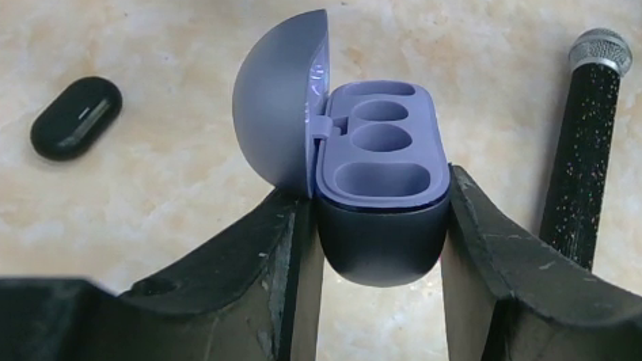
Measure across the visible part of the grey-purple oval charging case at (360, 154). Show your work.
Physical size ≈ 5.6 cm
Endpoints: (265, 36), (439, 252)
Size in pixels = √((439 - 265)² + (252 - 36)²) = 277 px
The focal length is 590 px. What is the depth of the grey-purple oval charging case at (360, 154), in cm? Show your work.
Distance from the camera = focal length × physical size / size in pixels = 590 × 5.6 / 277 = 11.9 cm
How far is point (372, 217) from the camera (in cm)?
10.7
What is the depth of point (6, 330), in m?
0.033
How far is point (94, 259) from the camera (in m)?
0.362
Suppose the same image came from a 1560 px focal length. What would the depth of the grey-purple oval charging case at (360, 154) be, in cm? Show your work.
Distance from the camera = focal length × physical size / size in pixels = 1560 × 5.6 / 277 = 31.5 cm
